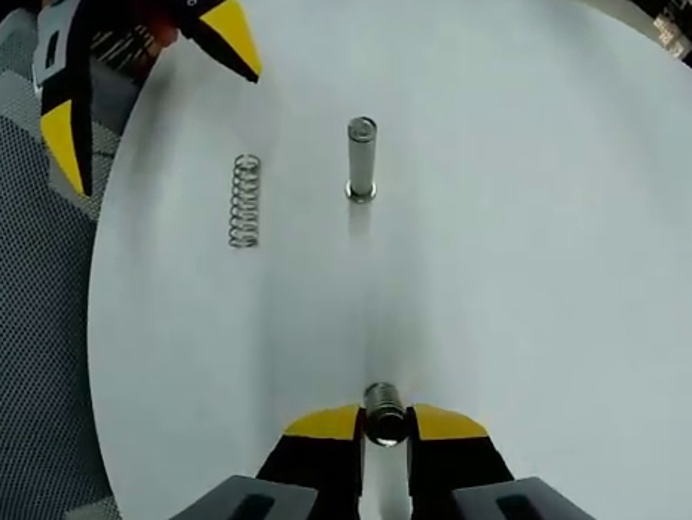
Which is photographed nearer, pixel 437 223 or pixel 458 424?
pixel 458 424

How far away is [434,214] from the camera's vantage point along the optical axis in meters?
0.168

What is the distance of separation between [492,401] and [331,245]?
12.0 cm

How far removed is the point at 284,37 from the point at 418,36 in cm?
11.1

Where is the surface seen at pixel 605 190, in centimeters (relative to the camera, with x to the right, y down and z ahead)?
(19.0, -5.4, 17.1)

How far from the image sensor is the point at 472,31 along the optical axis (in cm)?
21.3

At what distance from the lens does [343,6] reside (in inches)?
8.85

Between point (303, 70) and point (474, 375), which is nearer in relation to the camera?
point (474, 375)

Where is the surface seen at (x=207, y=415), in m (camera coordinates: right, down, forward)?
(-0.078, 0.083, 0.145)

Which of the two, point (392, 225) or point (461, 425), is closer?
point (461, 425)

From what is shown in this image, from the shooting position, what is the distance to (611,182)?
0.566 feet

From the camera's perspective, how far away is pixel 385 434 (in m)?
0.102

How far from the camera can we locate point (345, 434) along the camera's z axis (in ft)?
0.286

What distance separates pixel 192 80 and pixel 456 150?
215 millimetres

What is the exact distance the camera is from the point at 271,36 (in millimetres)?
216

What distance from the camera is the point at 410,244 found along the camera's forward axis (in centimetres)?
16.4

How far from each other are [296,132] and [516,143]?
14.5 centimetres
